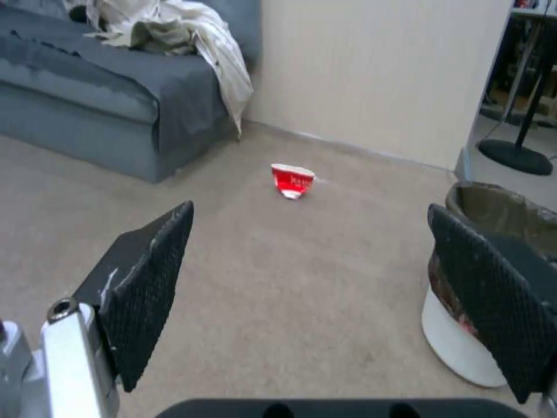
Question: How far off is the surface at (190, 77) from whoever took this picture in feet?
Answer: approx. 3.2 feet

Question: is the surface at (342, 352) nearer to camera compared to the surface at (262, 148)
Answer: yes

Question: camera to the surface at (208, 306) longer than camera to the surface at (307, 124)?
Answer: no

